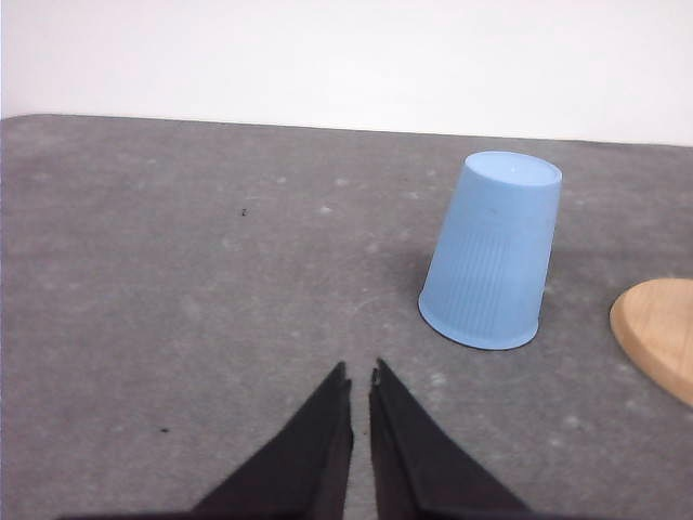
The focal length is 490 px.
- If I drew a straight line from the surface at (352,106) to the upturned cup @ (493,252), how long would it be (m)? Format: JSON
- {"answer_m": 0.470}
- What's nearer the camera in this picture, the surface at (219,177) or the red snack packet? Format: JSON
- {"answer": null}
